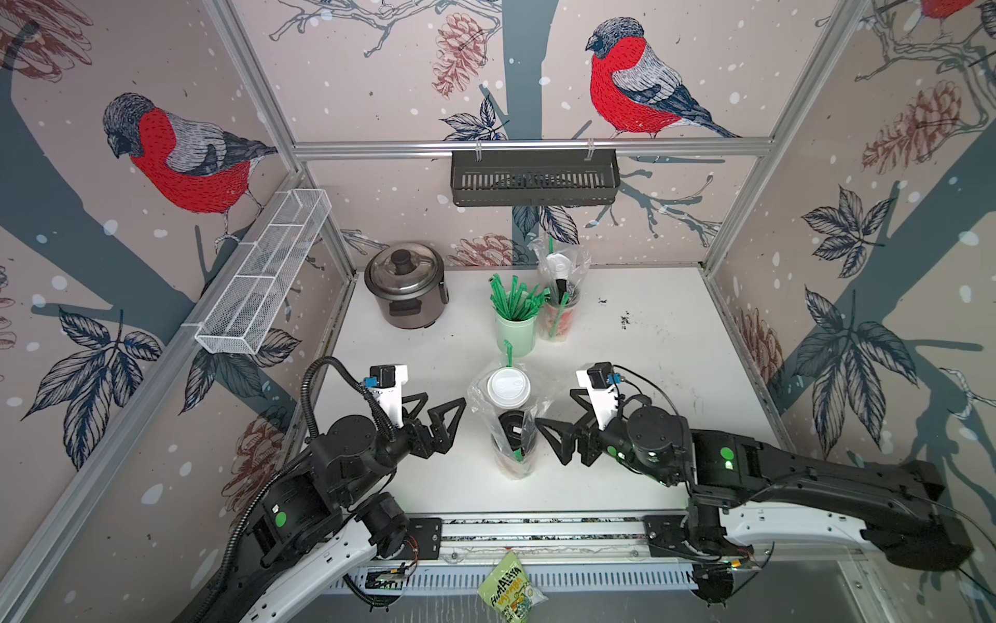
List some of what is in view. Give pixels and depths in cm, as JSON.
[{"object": "white lid cup", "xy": [561, 263], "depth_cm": 99.6}, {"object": "clear plastic carrier bag", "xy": [563, 265], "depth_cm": 99.2}, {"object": "green straw holder cup", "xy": [521, 335], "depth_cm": 92.4}, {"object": "silver rice cooker", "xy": [408, 285], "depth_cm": 94.4}, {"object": "green snack packet", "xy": [507, 585], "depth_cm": 69.5}, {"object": "green straws bundle", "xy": [518, 303], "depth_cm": 98.0}]
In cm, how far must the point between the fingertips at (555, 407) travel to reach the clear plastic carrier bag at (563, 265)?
44.9
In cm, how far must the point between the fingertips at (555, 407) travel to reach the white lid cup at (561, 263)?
45.5
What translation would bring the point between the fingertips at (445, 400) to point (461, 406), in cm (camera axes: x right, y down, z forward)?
3.4, 0.0, -4.0
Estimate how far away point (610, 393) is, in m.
0.537
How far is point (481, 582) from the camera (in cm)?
71.0
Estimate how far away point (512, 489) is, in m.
0.816
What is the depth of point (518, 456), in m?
0.665
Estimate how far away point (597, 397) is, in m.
0.549
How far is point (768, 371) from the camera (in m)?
0.996
